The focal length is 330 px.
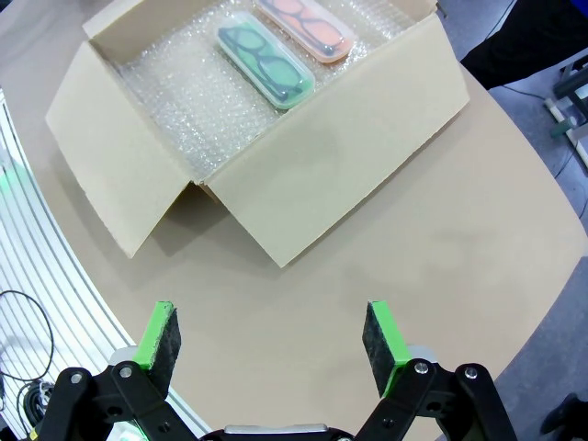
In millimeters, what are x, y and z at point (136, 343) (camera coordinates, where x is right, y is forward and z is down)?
(-196, 362, 144)

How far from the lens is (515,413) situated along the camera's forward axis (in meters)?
1.13

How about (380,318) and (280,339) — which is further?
(280,339)

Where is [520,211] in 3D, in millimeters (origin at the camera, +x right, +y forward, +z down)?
(315, 389, -21)

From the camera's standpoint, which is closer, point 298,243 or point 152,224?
point 152,224

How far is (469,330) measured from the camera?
369 millimetres

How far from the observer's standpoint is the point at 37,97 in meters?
0.41

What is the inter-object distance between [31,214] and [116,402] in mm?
634

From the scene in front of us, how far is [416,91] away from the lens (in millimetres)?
342

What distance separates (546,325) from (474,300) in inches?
50.93

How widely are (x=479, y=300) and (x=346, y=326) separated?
17.8 centimetres

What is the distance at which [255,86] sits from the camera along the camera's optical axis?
39.3cm

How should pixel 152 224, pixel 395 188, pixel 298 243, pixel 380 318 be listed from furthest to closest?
pixel 395 188
pixel 298 243
pixel 152 224
pixel 380 318

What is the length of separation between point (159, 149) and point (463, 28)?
1.70m

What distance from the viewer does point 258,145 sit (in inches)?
11.56

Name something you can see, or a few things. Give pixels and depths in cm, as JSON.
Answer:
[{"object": "mint green case", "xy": [265, 65], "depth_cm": 37.7}, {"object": "cardboard box", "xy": [349, 156], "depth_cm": 33.6}, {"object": "bubble wrap", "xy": [175, 101], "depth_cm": 38.8}, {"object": "pale pink case", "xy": [306, 28], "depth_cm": 38.1}]

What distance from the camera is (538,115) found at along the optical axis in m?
1.31

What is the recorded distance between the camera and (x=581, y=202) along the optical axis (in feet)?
4.14
